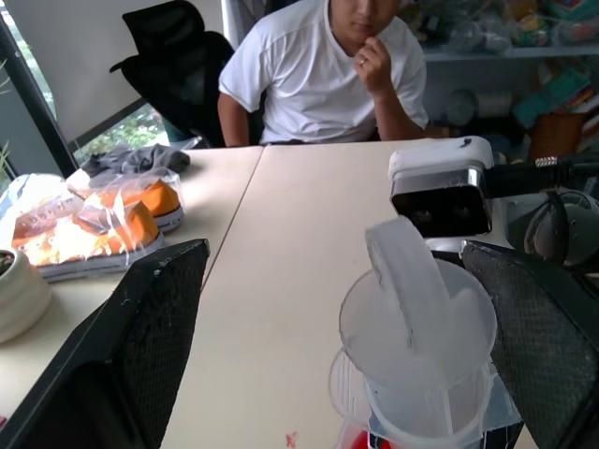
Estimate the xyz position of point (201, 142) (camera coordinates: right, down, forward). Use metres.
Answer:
(-0.304, -0.270, 1.173)

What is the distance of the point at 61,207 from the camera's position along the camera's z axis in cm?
48.5

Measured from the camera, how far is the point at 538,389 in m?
0.07

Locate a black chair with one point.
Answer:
(179, 79)

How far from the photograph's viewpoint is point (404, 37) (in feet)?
3.12

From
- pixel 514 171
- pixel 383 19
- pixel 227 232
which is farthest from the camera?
pixel 383 19

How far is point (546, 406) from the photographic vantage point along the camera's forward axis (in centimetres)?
6.7

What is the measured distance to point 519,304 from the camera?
7.4cm

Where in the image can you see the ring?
[404, 282]

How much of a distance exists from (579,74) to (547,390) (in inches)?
65.51

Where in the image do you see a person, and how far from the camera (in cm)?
(328, 76), 95.9 cm

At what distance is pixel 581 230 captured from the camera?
0.26 m

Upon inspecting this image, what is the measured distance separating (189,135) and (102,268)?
2.629ft

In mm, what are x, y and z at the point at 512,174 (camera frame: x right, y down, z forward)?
(93, -23, 157)

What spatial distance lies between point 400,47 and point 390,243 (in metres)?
1.01

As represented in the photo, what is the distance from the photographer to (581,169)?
0.502 feet

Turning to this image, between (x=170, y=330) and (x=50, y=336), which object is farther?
(x=50, y=336)

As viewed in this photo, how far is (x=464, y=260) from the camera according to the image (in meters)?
0.09

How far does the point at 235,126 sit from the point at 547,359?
108.3cm

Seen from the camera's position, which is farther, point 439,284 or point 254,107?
point 254,107
